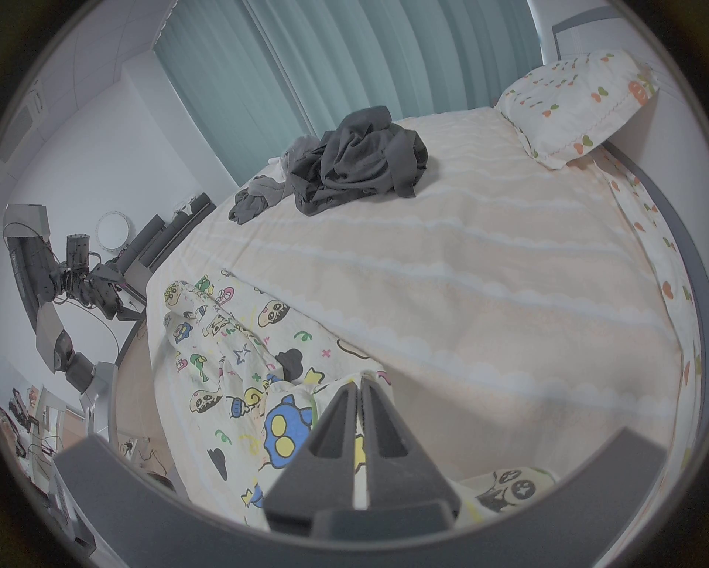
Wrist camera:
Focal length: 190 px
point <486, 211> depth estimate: 20.3 cm
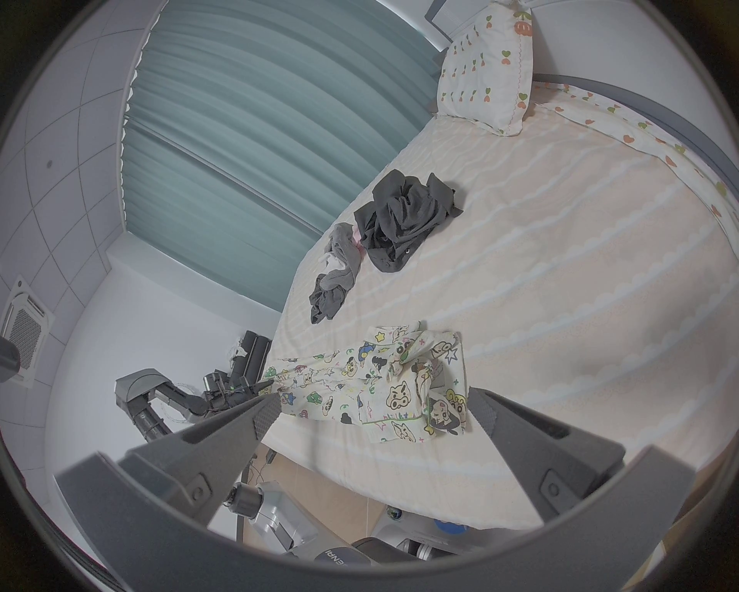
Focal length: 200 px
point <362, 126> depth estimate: 110.3 cm
